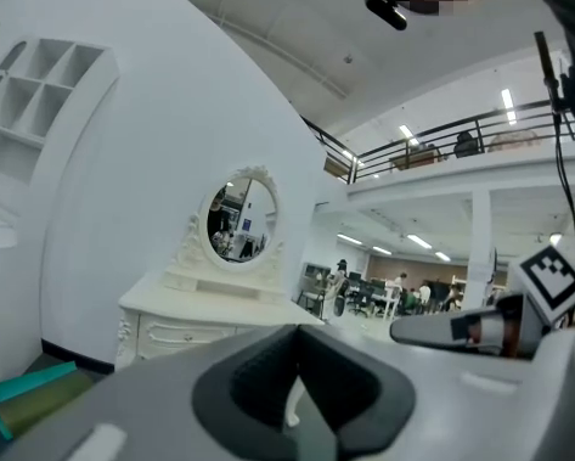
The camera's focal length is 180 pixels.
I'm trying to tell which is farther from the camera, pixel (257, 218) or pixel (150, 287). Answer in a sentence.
It would be pixel (257, 218).
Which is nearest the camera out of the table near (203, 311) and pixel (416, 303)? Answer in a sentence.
Pretty sure it's the table near (203, 311).
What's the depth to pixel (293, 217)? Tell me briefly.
1.34 m.
